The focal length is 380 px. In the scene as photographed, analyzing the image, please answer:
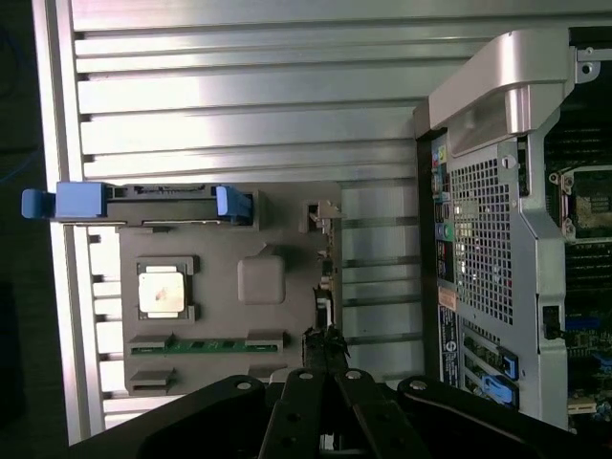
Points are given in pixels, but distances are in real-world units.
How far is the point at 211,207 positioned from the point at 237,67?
213 millimetres

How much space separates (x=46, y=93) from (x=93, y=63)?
55mm

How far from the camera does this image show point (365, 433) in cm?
7.8

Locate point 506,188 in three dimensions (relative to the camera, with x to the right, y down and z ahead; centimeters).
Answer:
(13.1, -2.9, 24.3)

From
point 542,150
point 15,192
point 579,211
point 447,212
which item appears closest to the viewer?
point 542,150

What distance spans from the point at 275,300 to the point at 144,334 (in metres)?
0.201

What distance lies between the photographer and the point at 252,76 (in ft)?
1.221

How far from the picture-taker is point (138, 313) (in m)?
0.357

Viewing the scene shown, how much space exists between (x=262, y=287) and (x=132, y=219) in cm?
8.7

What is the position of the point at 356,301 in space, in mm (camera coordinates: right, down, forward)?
(52, 69, 384)

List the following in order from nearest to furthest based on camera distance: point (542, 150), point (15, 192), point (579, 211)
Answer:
point (542, 150)
point (579, 211)
point (15, 192)

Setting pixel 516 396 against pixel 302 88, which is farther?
pixel 302 88

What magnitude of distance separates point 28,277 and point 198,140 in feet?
3.892

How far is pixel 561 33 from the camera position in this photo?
20.9 centimetres

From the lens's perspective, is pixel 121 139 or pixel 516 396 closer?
pixel 516 396

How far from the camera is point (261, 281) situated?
23.3 cm

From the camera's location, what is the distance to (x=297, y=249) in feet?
1.226

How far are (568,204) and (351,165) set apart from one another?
8.46 inches

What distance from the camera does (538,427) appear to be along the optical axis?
0.270ft

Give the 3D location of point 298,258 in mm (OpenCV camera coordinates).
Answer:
(-6, 25, 374)

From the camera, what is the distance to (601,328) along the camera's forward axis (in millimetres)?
373

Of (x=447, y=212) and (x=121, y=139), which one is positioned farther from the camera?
(x=121, y=139)

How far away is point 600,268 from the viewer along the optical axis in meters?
0.369
